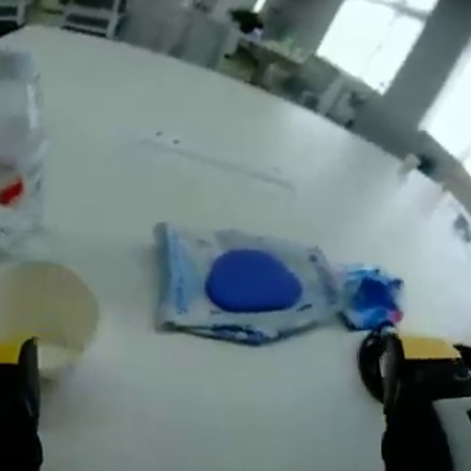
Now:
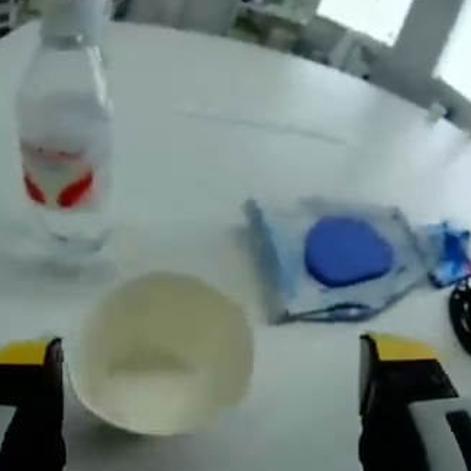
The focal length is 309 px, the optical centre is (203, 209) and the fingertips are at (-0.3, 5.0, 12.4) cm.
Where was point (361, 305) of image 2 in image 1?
[252, 330]
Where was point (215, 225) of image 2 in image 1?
[134, 241]
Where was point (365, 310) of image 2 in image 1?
[255, 336]
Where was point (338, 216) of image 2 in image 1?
[251, 250]
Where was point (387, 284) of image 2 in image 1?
[286, 317]
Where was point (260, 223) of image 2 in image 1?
[166, 244]
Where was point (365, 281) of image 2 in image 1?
[263, 311]
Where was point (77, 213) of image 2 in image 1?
[11, 212]
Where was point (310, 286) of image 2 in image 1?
[204, 305]
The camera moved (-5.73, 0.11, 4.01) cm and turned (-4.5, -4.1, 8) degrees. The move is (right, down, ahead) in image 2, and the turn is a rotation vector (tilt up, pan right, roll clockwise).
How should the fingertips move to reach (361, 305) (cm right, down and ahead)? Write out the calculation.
Same point in image 1: (252, 330)
Lens distortion: too large to triangulate
Estimated depth ~ 23.4 cm
Right of the camera ~ 13.7 cm
Down from the camera ~ 8.3 cm
Offset = (right, down, depth) - fingertips = (13.7, 8.3, 23.4) - (-0.3, 5.0, 12.4) = (14.0, 3.3, 11.0) cm
Between the fingers? no
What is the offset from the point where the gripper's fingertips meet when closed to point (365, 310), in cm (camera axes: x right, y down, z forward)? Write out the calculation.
Same point in image 1: (255, 336)
Lens distortion: too large to triangulate
Estimated depth ~ 23.1 cm
Right of the camera ~ 14.0 cm
Down from the camera ~ 8.8 cm
Offset = (right, down, depth) - fingertips = (14.0, 8.8, 23.1) - (-0.3, 5.0, 12.4) = (14.3, 3.8, 10.7) cm
Between the fingers? no
